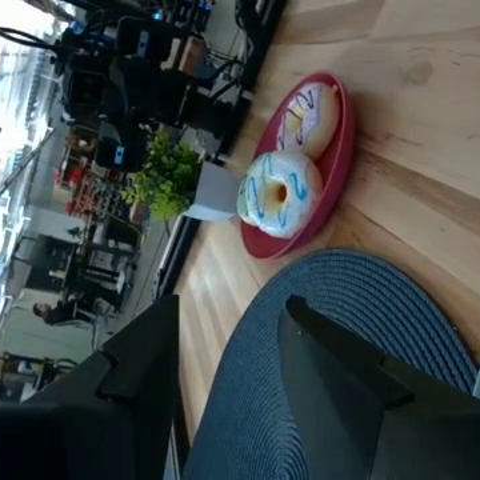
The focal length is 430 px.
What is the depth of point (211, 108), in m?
0.710
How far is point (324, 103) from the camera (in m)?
0.384
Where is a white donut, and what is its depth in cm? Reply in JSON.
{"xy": [283, 178], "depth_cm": 39.3}
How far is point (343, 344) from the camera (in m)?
0.077
